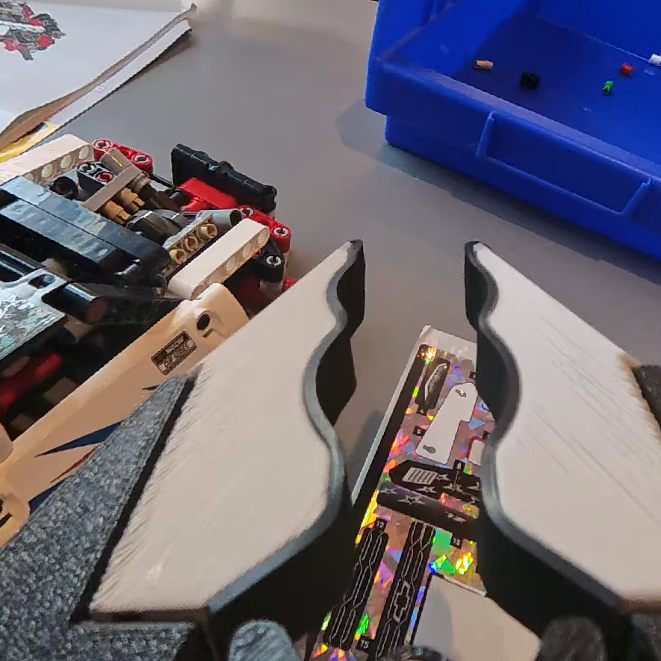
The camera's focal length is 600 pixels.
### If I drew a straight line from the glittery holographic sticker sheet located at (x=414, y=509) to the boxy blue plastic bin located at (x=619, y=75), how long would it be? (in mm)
395 mm

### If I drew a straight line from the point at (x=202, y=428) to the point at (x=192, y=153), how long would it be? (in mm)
177 mm

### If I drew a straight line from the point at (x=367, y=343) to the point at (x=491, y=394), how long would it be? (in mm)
131 mm

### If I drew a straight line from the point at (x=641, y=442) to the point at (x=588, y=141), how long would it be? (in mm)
219 mm

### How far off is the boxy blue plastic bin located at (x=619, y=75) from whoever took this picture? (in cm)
42.5 cm

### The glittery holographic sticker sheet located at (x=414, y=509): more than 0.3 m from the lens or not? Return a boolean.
false

